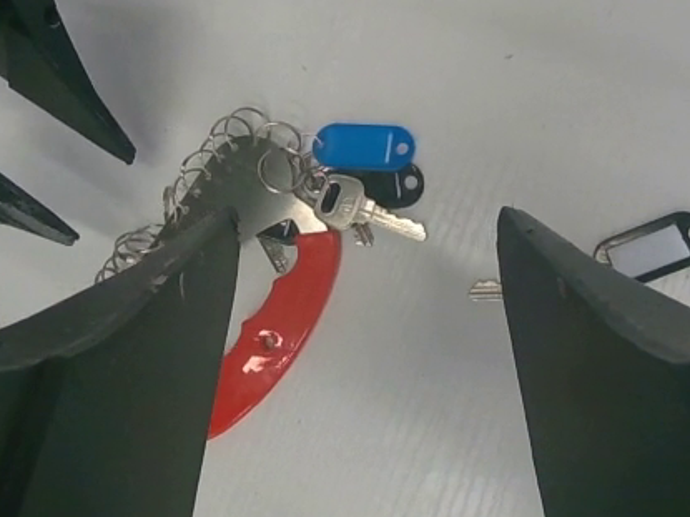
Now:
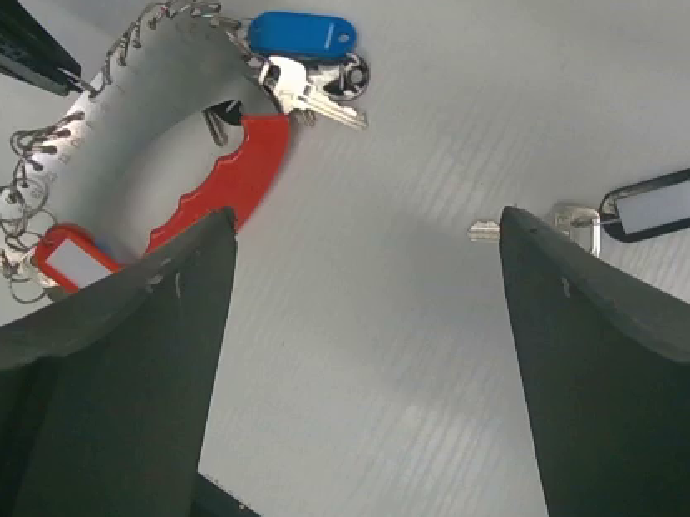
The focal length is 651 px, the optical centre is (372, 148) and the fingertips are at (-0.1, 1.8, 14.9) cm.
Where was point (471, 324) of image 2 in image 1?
[483, 383]
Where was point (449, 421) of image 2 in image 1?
[470, 485]
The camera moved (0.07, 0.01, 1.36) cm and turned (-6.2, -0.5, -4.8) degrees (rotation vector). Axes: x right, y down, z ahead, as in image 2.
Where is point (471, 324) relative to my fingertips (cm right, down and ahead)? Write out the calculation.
Same point in image 1: (483, 383)
Lens distortion: small
Corrected for the turn = (483, 383) rotated by (6.2, 0.5, 4.8) degrees = (469, 315)
Parallax in y = 315 − 324 = -9 px, too small to triangulate
Depth by eye ≈ 26.6 cm
Right of the camera = (x − centre x) × depth ÷ focal length = (471 − 372) × 26.6 ÷ 651 = 4.0 cm
Down from the camera = (y − centre y) × depth ÷ focal length = (324 − 148) × 26.6 ÷ 651 = 7.2 cm
From the fingertips = (right, down, depth) − fingertips = (4.0, 7.2, 26.6) − (-0.1, 1.8, 14.9) = (4.1, 5.4, 11.7) cm
Would closing now pinch that exact spot? no
